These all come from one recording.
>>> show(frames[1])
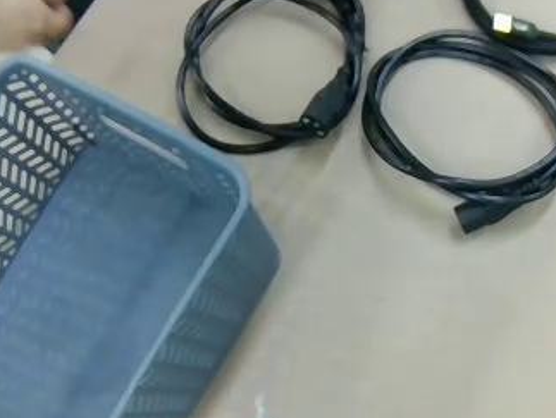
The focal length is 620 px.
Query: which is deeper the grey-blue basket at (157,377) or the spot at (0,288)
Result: The spot at (0,288)
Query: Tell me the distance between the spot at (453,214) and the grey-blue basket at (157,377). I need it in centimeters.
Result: 23.0 centimeters
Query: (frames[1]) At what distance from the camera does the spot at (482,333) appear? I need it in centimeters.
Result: 39.6 centimeters
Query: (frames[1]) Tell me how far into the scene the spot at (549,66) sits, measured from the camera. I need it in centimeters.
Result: 44.5 centimeters
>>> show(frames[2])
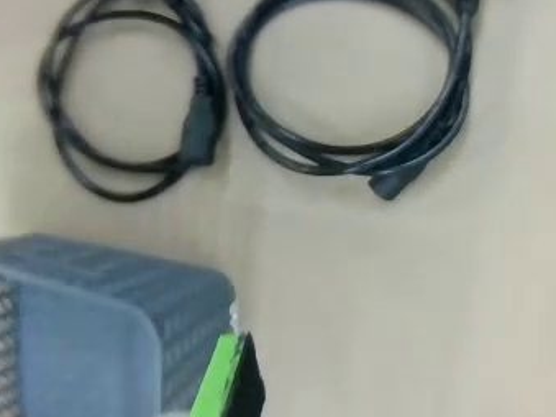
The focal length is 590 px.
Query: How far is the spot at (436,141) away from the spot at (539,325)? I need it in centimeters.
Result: 14.0 centimeters
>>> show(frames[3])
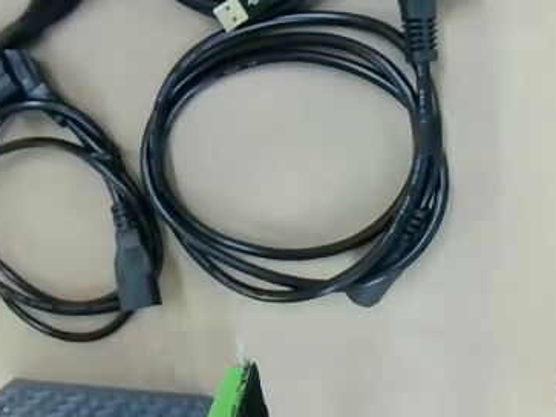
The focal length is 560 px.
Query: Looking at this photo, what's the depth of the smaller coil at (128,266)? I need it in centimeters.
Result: 29.4 centimeters
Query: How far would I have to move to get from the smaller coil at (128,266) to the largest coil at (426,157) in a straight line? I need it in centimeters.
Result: 16.6 centimeters
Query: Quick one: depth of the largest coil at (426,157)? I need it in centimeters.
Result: 24.4 centimeters
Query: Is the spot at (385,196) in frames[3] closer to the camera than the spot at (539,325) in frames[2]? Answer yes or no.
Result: Yes
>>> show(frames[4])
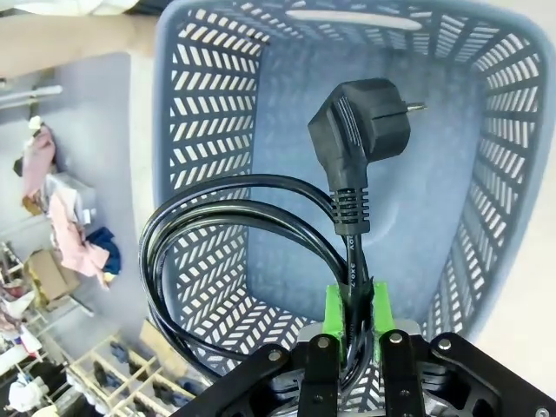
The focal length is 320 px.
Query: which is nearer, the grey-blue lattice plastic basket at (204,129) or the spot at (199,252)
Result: The grey-blue lattice plastic basket at (204,129)
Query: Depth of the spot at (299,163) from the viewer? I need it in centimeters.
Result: 28.8 centimeters
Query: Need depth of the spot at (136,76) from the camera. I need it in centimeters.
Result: 151.0 centimeters
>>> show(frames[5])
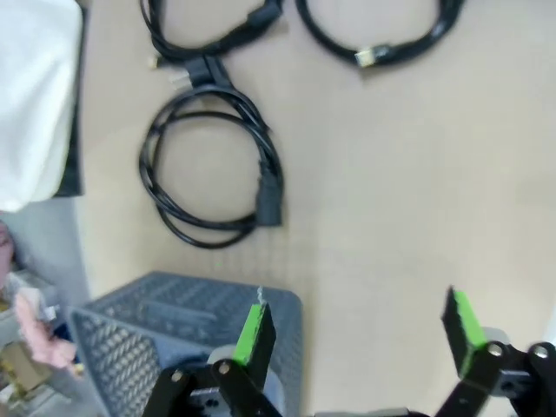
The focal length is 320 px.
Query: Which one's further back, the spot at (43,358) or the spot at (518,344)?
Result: The spot at (43,358)
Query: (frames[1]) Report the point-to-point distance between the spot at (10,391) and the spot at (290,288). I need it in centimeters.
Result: 24.3 centimeters
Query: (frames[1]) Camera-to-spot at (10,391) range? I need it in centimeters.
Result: 45.8 centimeters
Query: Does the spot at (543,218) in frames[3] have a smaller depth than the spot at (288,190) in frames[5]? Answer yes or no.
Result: Yes
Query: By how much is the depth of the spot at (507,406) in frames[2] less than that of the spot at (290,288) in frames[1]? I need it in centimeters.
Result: 6.6 centimeters
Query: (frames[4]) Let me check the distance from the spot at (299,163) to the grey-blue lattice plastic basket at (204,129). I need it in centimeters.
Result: 9.7 centimeters
